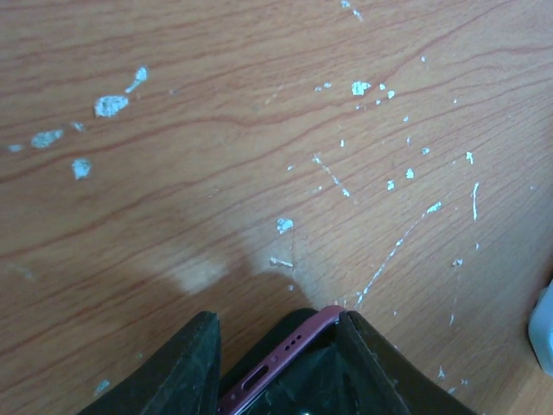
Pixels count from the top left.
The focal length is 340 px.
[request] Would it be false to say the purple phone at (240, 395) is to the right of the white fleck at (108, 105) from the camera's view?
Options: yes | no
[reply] no
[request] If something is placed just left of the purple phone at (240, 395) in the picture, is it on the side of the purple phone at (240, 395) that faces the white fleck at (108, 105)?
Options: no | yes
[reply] yes
